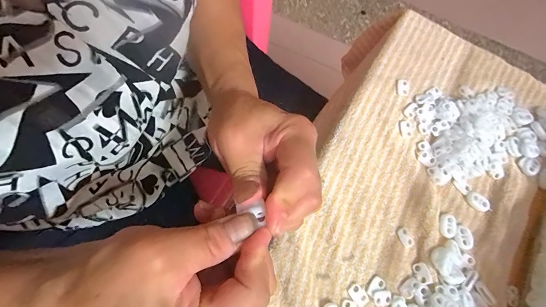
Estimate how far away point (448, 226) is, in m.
0.280
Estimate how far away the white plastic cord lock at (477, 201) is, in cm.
29.3
